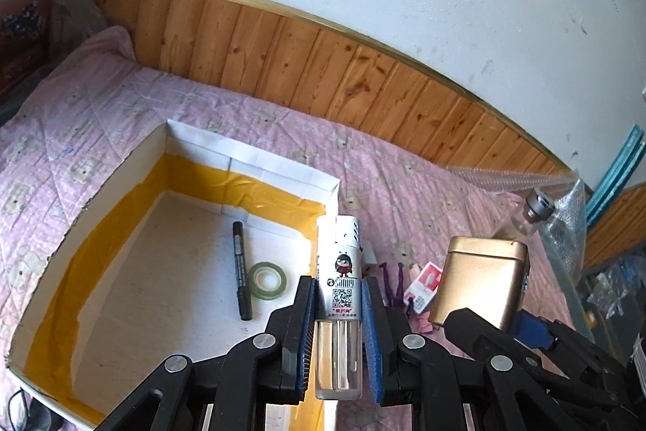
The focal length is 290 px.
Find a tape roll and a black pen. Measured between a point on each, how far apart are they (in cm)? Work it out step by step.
Tape roll: at (267, 277), depth ≈ 33.8 cm
Black pen: at (243, 292), depth ≈ 30.4 cm
Gap across the image ≈ 2.2 cm
Depth gap = 33.8 - 30.4 = 3.4 cm
Distance = √(gap across the image² + depth gap²) = √(2.2² + 3.4²) = 4.0 cm
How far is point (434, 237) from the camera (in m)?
0.54
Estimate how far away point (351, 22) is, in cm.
53.5
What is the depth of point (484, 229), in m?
0.65
